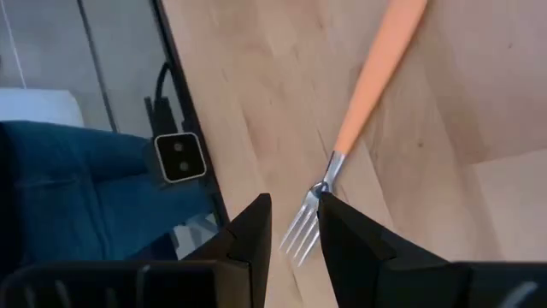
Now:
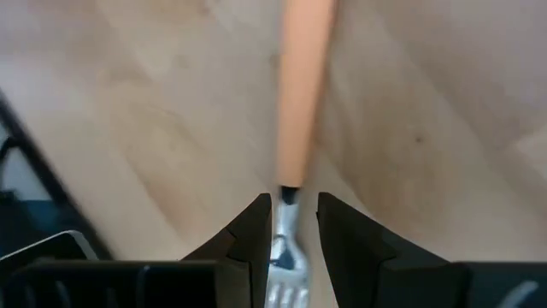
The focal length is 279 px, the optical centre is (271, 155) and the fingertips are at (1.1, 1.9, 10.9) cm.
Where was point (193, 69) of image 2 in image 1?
[301, 60]
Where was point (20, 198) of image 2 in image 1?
[169, 104]
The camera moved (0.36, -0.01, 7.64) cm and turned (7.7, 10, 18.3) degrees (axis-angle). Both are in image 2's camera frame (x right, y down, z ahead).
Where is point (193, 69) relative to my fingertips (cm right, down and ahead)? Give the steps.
Same point in image 1: (301, 60)
Lens distortion: small
Corrected for the turn = (301, 60) rotated by (-7.7, -10, -18.3) degrees = (228, 103)
Parallax in x = 228 − 193 = 35 px
Pixels from centre = 228 − 271 = -43 px
Depth = (focal length × move right − pixels from centre × move ahead) / parallax = (279 × 0.36 − (-43) × 7.64) / 35 = (100.44 − (-328.52)) / 35 = 428.96 / 35 = 12.3 cm
Right of the camera = (x − centre x) × depth / focal length = (193 − 271) × 12.3 / 279 = -3.4 cm
Down from the camera = (y − centre y) × depth / focal length = (69 − 155) × 12.3 / 279 = -3.8 cm
From the fingertips = (right, down, depth) − fingertips = (-3.4, -3.8, 12.3) − (1.1, 1.9, 10.9) = (-4.5, -5.7, 1.4) cm
Between the fingers? no
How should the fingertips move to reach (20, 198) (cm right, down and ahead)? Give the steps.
Same point in image 1: (169, 104)
Lens distortion: small
Corrected for the turn = (169, 104) rotated by (-7.7, -10, -18.3) degrees = (105, 184)
Parallax in x = 105 − 20 = 85 px
Pixels from centre = 105 − 271 = -166 px
Depth = (focal length × move right − pixels from centre × move ahead) / parallax = (279 × 0.36 − (-166) × 7.64) / 85 = (100.44 − (-1268.24)) / 85 = 1368.68 / 85 = 16.1 cm
Right of the camera = (x − centre x) × depth / focal length = (20 − 271) × 16.1 / 279 = -14.5 cm
Down from the camera = (y − centre y) × depth / focal length = (198 − 155) × 16.1 / 279 = 2.5 cm
From the fingertips = (right, down, depth) − fingertips = (-14.5, 2.5, 16.1) − (1.1, 1.9, 10.9) = (-15.6, 0.6, 5.2) cm
Between the fingers? no
